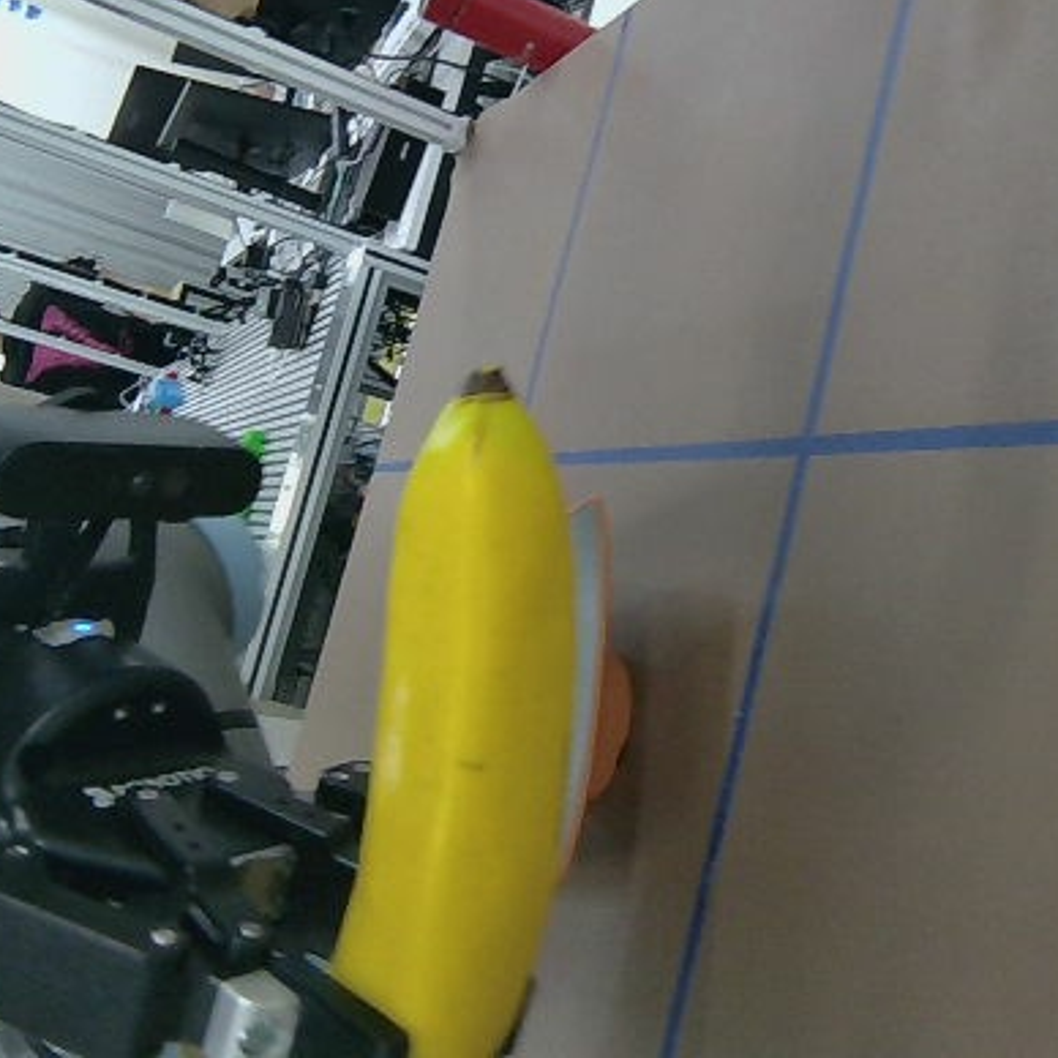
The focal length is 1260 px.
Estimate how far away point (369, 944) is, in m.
0.275
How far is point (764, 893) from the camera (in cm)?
56.7
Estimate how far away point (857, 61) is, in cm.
70.9
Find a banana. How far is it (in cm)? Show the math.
Position in the image: (470, 773)
Edge pixels: (379, 702), (570, 730)
Apparent size = √((570 - 379)² + (730 - 702)²) = 193 px
Real size ≈ 4.5 cm
Distance from the camera = focal length × real size / apparent size = 1260 × 4.5 / 193 = 29.4 cm
